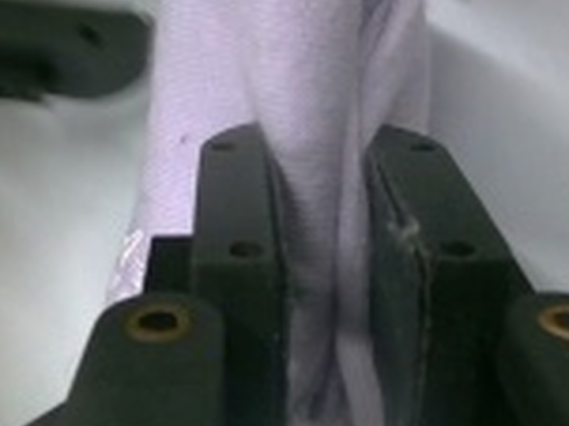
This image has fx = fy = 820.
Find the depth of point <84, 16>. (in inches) 5.5
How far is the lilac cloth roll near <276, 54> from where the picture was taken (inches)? 3.5
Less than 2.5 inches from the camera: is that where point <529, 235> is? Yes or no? No
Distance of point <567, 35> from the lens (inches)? 4.7
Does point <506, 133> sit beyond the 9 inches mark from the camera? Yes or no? No
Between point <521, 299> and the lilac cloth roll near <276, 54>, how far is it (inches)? 1.4
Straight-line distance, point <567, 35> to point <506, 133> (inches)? 0.7
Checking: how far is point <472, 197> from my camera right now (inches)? 3.3
